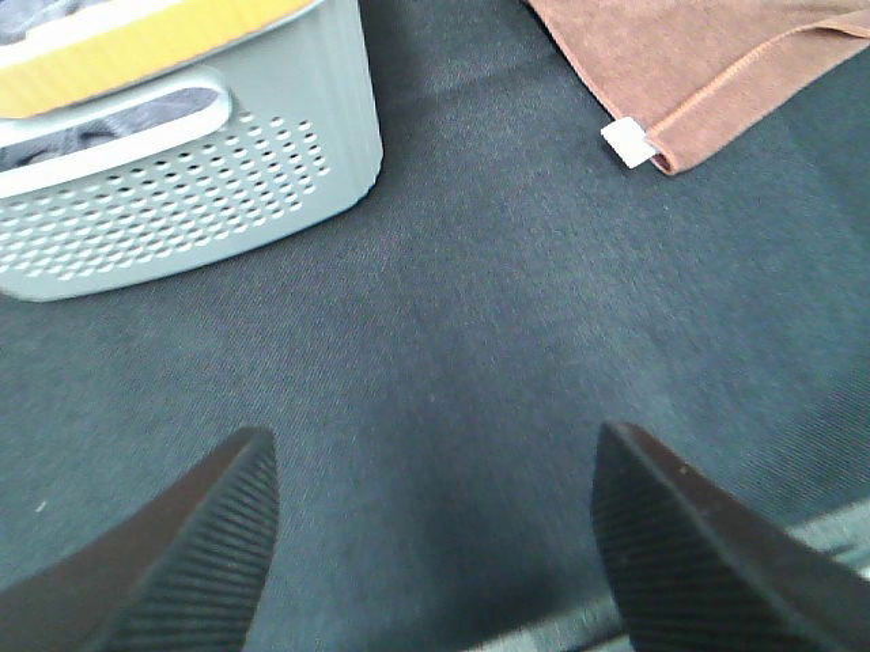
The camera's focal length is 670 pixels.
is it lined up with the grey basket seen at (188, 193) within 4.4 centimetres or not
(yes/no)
no
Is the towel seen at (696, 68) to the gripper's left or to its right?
right
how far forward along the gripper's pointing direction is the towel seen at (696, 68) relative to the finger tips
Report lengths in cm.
30.4 centimetres
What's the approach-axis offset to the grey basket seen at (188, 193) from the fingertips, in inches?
7.1 inches
